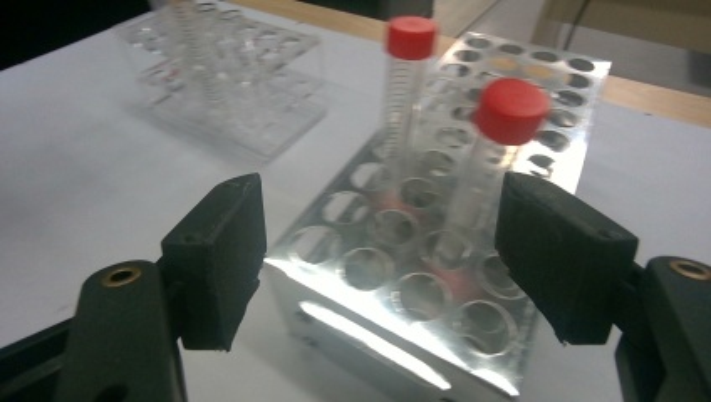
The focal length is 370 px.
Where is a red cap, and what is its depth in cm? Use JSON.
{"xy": [411, 29], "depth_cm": 14.3}
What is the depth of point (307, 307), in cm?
15.4
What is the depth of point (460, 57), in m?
0.255
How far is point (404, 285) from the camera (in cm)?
13.7
